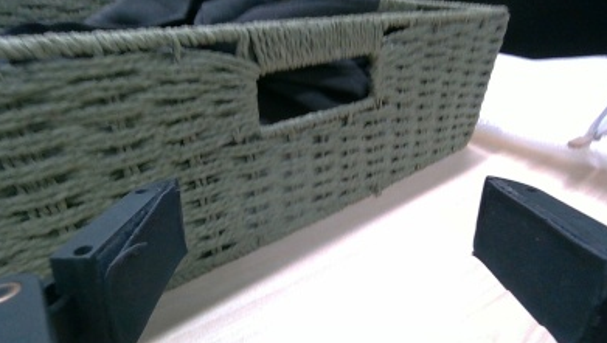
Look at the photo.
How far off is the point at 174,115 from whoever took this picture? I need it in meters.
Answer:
Roughly 0.142 meters.
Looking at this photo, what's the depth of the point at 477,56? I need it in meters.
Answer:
Roughly 0.274 meters.
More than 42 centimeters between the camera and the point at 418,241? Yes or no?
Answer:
No.
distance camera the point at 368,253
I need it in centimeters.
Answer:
Roughly 20.5 centimeters.
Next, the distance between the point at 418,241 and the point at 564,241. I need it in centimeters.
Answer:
Roughly 15.5 centimeters.
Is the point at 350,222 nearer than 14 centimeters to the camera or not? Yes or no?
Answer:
No.
